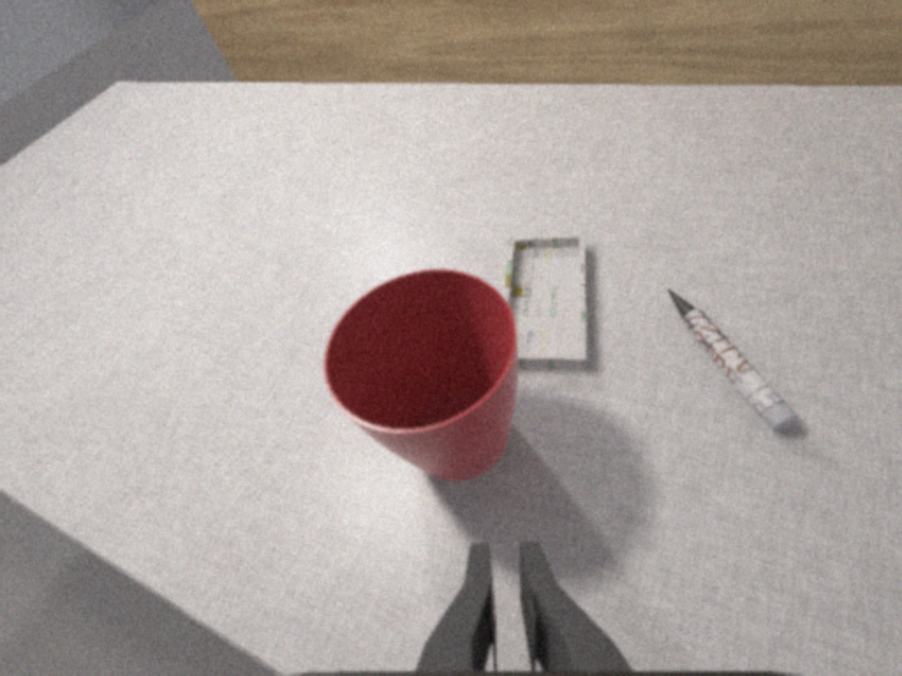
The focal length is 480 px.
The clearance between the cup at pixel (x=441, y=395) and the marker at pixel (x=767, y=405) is 0.115 m.
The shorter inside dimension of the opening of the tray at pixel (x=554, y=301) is 0.045 m.
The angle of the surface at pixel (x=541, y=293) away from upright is 90°.
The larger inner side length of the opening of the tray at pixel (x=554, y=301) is 0.098 m.
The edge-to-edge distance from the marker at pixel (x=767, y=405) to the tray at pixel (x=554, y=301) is 0.049 m.
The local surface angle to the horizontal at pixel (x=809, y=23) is 90°.
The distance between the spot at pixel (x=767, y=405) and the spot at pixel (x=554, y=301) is 0.132 m.
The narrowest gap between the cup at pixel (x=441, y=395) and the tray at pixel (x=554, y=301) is 0.017 m.
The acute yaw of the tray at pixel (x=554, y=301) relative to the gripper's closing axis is 81°.
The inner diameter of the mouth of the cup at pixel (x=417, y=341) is 0.082 m.
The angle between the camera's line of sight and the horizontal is 52°.
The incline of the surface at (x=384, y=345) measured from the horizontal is 82°.
